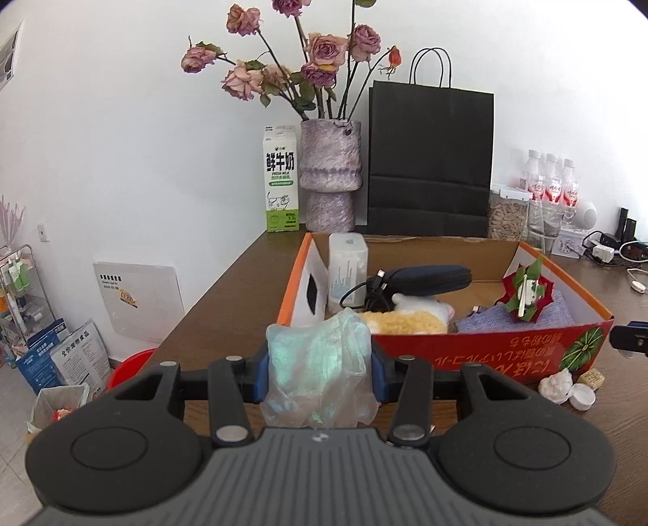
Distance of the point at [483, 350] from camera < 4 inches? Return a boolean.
False

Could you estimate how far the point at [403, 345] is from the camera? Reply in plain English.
Its depth is about 8 inches.

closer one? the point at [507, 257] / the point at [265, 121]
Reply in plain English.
It looks like the point at [507, 257] is nearer.

